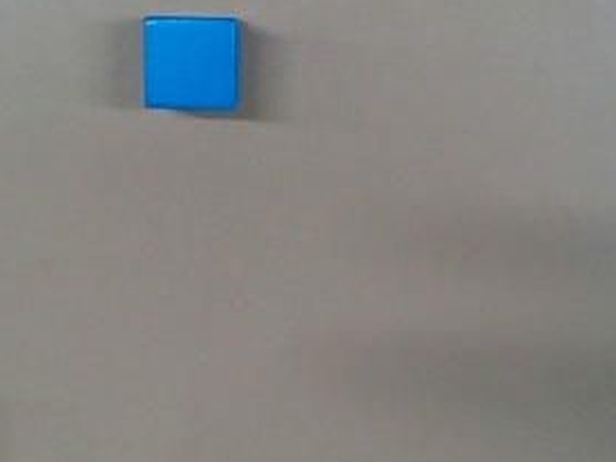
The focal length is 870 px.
**Question:** From where this photo was taken, how far away is the blue cube at 193,65? (in cm)
**Answer:** 46.0 centimetres

**Question:** distance the blue cube at 193,65 and the spot at 18,83
(in cm)
**Answer:** 12.3 centimetres

**Question:** I'm wondering how far the spot at 106,280 is from the spot at 237,188. (in cm)
**Answer:** 10.3 centimetres

**Question:** How much distance separates the camera from the spot at 293,291? (in cm)
**Answer:** 55.1 centimetres

**Question:** I want to know how far the spot at 39,266 is from the camera. (in cm)
**Answer:** 54.1 centimetres

**Question:** How far off is the spot at 106,280 from whoever took this picture? (in cm)
**Answer:** 54.5 centimetres

